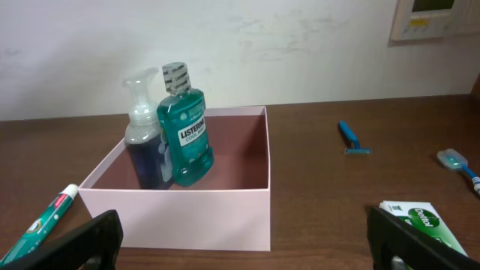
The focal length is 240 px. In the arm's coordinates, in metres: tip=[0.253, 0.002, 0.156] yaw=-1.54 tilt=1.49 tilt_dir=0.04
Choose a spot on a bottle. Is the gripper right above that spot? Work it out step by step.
Bottle: pixel (181, 109)
Where the gripper would land: below the picture
Offset right in the picture ≈ -0.078 m
Offset up in the picture ≈ 0.222 m
Picture right, in the arm's axes = (cos(yaw), sin(yaw)) = (cos(-1.54), sin(-1.54)) = (0.031, -1.000)
Picture up, in the arm's axes = (-sin(yaw), cos(yaw)) = (1.000, 0.031)
Move = offset right · picture right + offset up · picture up = -0.078 · (0.031, -1.000) + 0.222 · (1.000, 0.031) = (0.220, 0.085) m
Target = tip + move = (0.253, 0.002) + (0.220, 0.085) = (0.473, 0.087) m
Length of the move = √(0.220² + 0.085²) = 0.236 m
Lined up (within 0.02 m)? 0.236 ≥ 0.02, so no
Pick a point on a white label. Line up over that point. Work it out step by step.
White label: pixel (189, 133)
Where the gripper would land: below the picture
Offset right in the picture ≈ -0.074 m
Offset up in the picture ≈ 0.225 m
Picture right, in the arm's axes = (cos(yaw), sin(yaw)) = (cos(-1.54), sin(-1.54)) = (0.031, -1.000)
Picture up, in the arm's axes = (-sin(yaw), cos(yaw)) = (1.000, 0.031)
Move = offset right · picture right + offset up · picture up = -0.074 · (0.031, -1.000) + 0.225 · (1.000, 0.031) = (0.223, 0.081) m
Target = tip + move = (0.253, 0.002) + (0.223, 0.081) = (0.476, 0.083) m
Length of the move = √(0.223² + 0.081²) = 0.237 m
Already lined up (within 0.02 m)? 0.237 ≥ 0.02, so no
